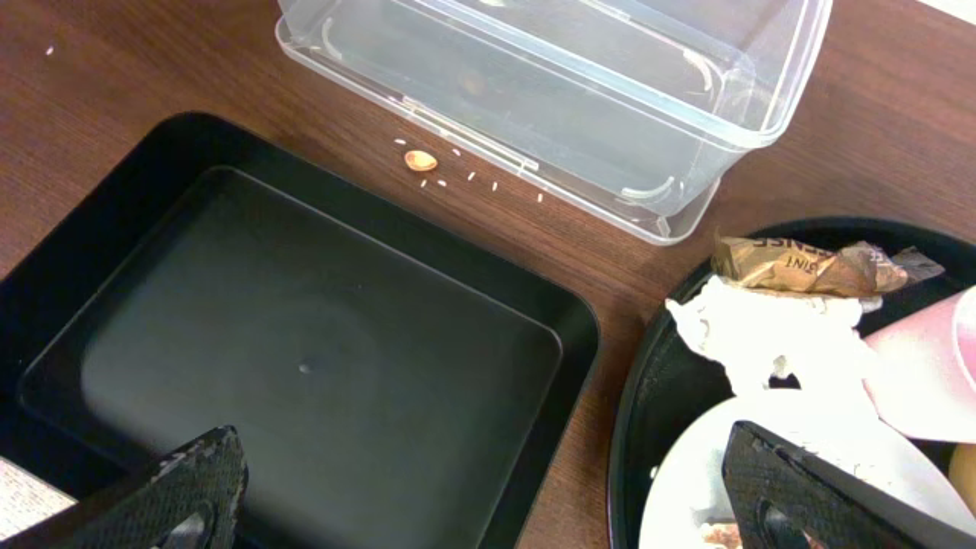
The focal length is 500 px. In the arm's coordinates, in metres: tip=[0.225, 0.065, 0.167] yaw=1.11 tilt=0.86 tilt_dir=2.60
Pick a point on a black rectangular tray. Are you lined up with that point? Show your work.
Black rectangular tray: pixel (238, 296)
Going straight down, the gripper lands at: (455, 471)
Error right in the image: about -0.127 m
Error up in the image: about 0.091 m
Image right, in the arm's axes = (cos(yaw), sin(yaw)) = (cos(1.11), sin(1.11)) = (0.445, 0.896)
Image up, in the arm's axes = (-sin(yaw), cos(yaw)) = (-0.896, 0.445)
Move = error right * image right + error up * image up = -0.127 * (0.445, 0.896) + 0.091 * (-0.896, 0.445) = (-0.138, -0.073) m
New position = tip + move = (0.225, 0.065) + (-0.138, -0.073) = (0.087, -0.008) m
Distance to move = sqrt((-0.138)^2 + (-0.073)^2) = 0.156 m
Lined up (within 0.02 m)? 0.156 >= 0.02, so no
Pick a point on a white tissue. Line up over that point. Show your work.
White tissue: pixel (770, 334)
Going straight down, the gripper lands at: (455, 471)
Error right in the image: about 0.173 m
Error up in the image: about 0.072 m
Image right, in the arm's axes = (cos(yaw), sin(yaw)) = (cos(1.11), sin(1.11)) = (0.445, 0.896)
Image up, in the arm's axes = (-sin(yaw), cos(yaw)) = (-0.896, 0.445)
Move = error right * image right + error up * image up = 0.173 * (0.445, 0.896) + 0.072 * (-0.896, 0.445) = (0.012, 0.187) m
New position = tip + move = (0.225, 0.065) + (0.012, 0.187) = (0.237, 0.252) m
Distance to move = sqrt(0.012^2 + 0.187^2) = 0.187 m
Lined up already (within 0.02 m)? 0.187 >= 0.02, so no
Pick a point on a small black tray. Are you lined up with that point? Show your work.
Small black tray: pixel (676, 386)
Going straight down, the gripper lands at: (455, 471)
Error right in the image: about 0.124 m
Error up in the image: about 0.046 m
Image right, in the arm's axes = (cos(yaw), sin(yaw)) = (cos(1.11), sin(1.11)) = (0.445, 0.896)
Image up, in the arm's axes = (-sin(yaw), cos(yaw)) = (-0.896, 0.445)
Move = error right * image right + error up * image up = 0.124 * (0.445, 0.896) + 0.046 * (-0.896, 0.445) = (0.014, 0.132) m
New position = tip + move = (0.225, 0.065) + (0.014, 0.132) = (0.239, 0.197) m
Distance to move = sqrt(0.014^2 + 0.132^2) = 0.133 m
Lined up (within 0.02 m)? 0.133 >= 0.02, so no
